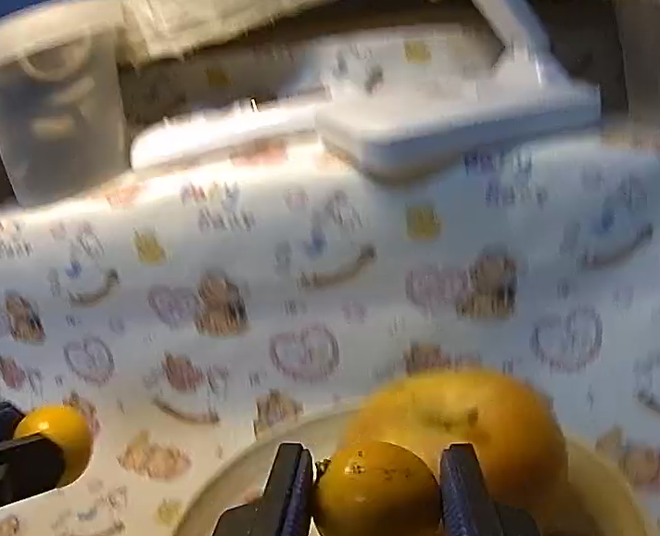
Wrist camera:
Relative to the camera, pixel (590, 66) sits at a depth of 310 mm.
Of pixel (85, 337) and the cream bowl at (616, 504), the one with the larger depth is pixel (85, 337).
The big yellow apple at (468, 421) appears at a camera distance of 176 mm.
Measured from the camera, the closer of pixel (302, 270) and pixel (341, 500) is pixel (341, 500).
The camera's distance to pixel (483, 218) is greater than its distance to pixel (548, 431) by 70 mm.
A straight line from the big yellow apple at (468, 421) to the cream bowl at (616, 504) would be 85 mm long.
